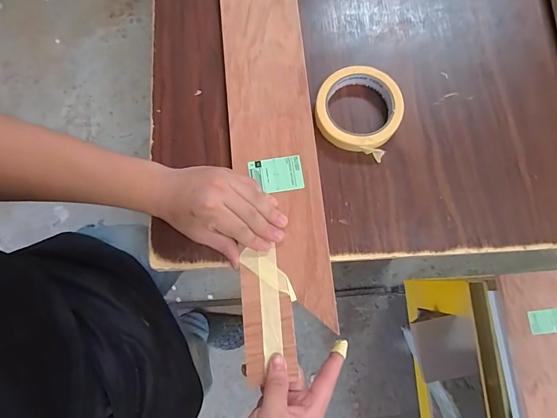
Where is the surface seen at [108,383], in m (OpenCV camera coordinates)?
(-0.164, 0.168, 0.339)

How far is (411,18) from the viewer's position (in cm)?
46.4

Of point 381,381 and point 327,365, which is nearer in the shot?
point 327,365

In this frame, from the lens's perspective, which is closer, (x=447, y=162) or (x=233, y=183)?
(x=233, y=183)

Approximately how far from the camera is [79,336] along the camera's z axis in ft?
1.06

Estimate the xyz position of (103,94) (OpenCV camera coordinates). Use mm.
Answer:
(-740, -482, 1479)

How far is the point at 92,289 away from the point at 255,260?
180 mm

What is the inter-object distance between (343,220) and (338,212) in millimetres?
11

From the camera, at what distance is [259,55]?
1.404 feet

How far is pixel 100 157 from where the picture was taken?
0.34 m

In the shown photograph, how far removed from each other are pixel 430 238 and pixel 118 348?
0.36 metres

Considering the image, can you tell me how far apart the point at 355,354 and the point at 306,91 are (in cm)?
107.9

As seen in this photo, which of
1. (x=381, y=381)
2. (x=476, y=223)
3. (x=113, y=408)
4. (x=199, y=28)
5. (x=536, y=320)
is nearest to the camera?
(x=113, y=408)

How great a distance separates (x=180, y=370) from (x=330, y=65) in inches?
16.72

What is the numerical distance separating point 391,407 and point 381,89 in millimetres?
1165

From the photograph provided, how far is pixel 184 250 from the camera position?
404 mm

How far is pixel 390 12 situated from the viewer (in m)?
0.46

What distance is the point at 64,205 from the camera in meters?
0.54

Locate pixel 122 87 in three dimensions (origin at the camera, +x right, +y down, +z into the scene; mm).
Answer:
(-661, -518, 1490)

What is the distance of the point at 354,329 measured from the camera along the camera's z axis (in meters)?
1.26

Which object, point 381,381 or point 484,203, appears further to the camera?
point 381,381

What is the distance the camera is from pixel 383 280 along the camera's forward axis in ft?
4.20

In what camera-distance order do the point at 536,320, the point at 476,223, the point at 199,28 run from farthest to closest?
the point at 536,320 > the point at 199,28 > the point at 476,223
